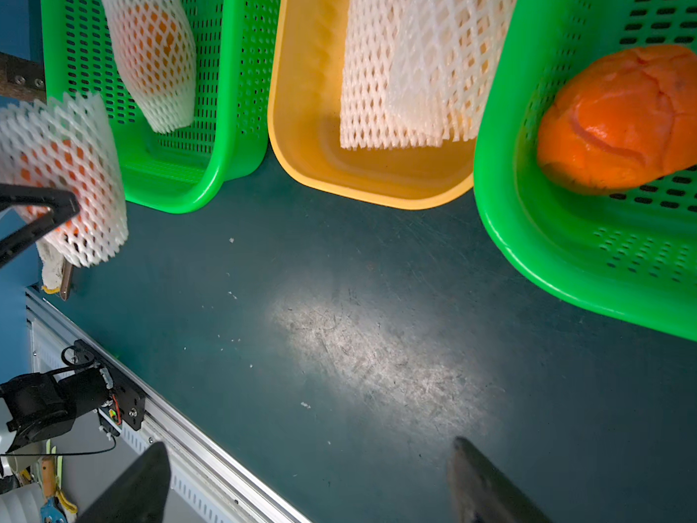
[request] in gripper-cam coordinates, is the bare orange at x=631, y=116 an up move or a down move?
[reply] up
[request] Can you see if the bare orange at x=631, y=116 is left of the fingertips?
[reply] no
[request] If we only count the gripper's forward direction, how far is the bare orange at x=631, y=116 from the fingertips?
[reply] 102 millimetres
